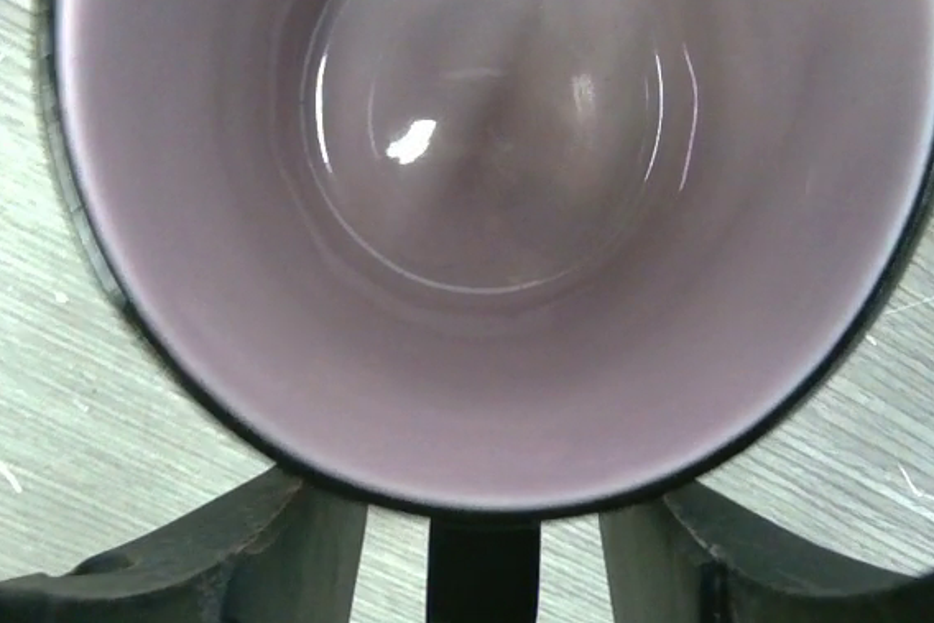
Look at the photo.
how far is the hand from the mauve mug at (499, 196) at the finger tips It's 51 mm.
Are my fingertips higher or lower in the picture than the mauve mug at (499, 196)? In the picture, the fingertips appear lower than the mauve mug at (499, 196).
